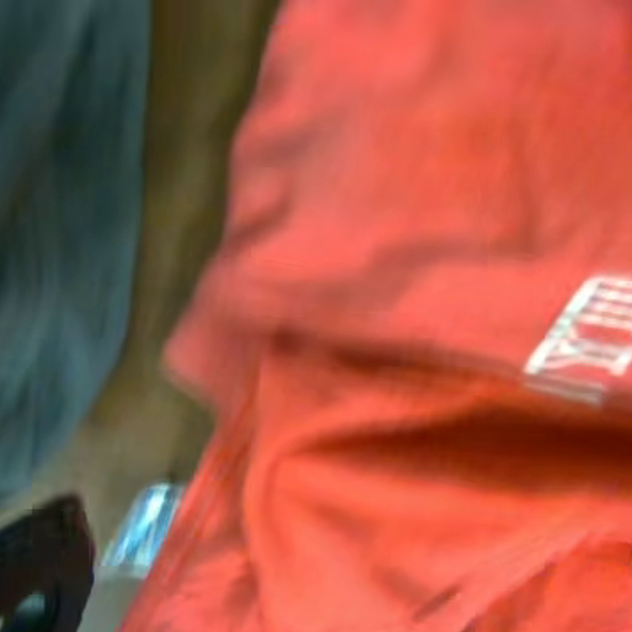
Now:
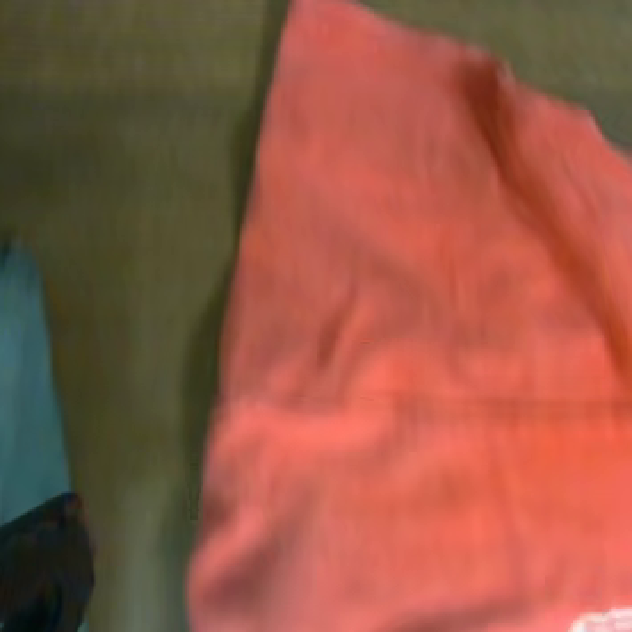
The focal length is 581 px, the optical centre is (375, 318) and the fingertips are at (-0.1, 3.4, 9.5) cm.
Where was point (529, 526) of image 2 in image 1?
[549, 174]
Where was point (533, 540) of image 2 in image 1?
[551, 188]
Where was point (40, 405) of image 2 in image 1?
out of view
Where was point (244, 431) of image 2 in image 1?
[304, 25]
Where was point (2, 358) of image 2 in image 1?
out of view
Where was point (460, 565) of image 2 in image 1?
[478, 199]
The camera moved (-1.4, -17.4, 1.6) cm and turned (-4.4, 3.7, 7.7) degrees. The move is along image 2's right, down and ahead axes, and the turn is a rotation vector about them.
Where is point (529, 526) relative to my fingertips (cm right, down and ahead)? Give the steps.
Match in image 1: (549, 174)
Lens distortion: small
With the camera's turn undone = (549, 174) rotated by (4.4, -3.7, -7.7) degrees = (489, 109)
Parallax in y = 109 - 526 = -417 px
Pixels from centre = 109 - 318 = -209 px
Depth = (focal length · move down - pixels from centre · move ahead) / parallax = (581 · (-17.4) - (-209) · 1.6) / (-417) = (-10109.4 - (-334.4)) / (-417) = -9775 / (-417) = 23.4 cm
Right of the camera = (x - centre x) · depth / focal length = (529 - 375) · 23.4 / 581 = 6.2 cm
Down from the camera = (y - centre y) · depth / focal length = (526 - 318) · 23.4 / 581 = 8.4 cm
Offset = (right, down, depth) - fingertips = (6.2, 8.4, 23.4) - (-0.1, 3.4, 9.5) = (6.3, 5.0, 13.9) cm
Between the fingers? no
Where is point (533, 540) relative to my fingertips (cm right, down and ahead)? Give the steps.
Match in image 1: (551, 188)
Lens distortion: small
With the camera's turn undone = (551, 188) rotated by (4.4, -3.7, -7.7) degrees = (492, 123)
Parallax in y = 123 - 540 = -417 px
Pixels from centre = 123 - 318 = -195 px
Depth = (focal length · move down - pixels from centre · move ahead) / parallax = (581 · (-17.4) - (-195) · 1.6) / (-417) = (-10109.4 - (-312)) / (-417) = -9797.4 / (-417) = 23.5 cm
Right of the camera = (x - centre x) · depth / focal length = (533 - 375) · 23.5 / 581 = 6.4 cm
Down from the camera = (y - centre y) · depth / focal length = (540 - 318) · 23.5 / 581 = 9.0 cm
Offset = (right, down, depth) - fingertips = (6.4, 9.0, 23.5) - (-0.1, 3.4, 9.5) = (6.5, 5.6, 14.0) cm
Between the fingers? no
